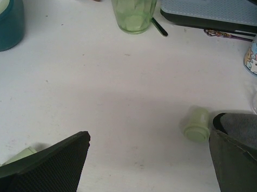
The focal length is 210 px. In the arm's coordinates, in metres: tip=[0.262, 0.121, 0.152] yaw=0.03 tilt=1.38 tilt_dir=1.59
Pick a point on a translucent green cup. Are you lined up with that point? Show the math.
Translucent green cup: pixel (133, 5)
Where the gripper would land, going straight down: (140, 178)
Gap right in the image ≈ -0.016 m
Gap up in the image ≈ 0.240 m
Image right, in the arm's axes = (cos(yaw), sin(yaw)) = (cos(0.03), sin(0.03)) = (1.000, 0.030)
Image up, in the arm's axes = (-sin(yaw), cos(yaw)) = (-0.030, 1.000)
Move = gap right · image right + gap up · image up = -0.016 · (1.000, 0.030) + 0.240 · (-0.030, 1.000) = (-0.023, 0.240) m
New position = tip + move = (0.262, 0.121) + (-0.023, 0.240) = (0.239, 0.361) m
Length of the move = √((-0.023)² + 0.240²) = 0.241 m
Lined up (within 0.02 m)? 0.241 ≥ 0.02, so no
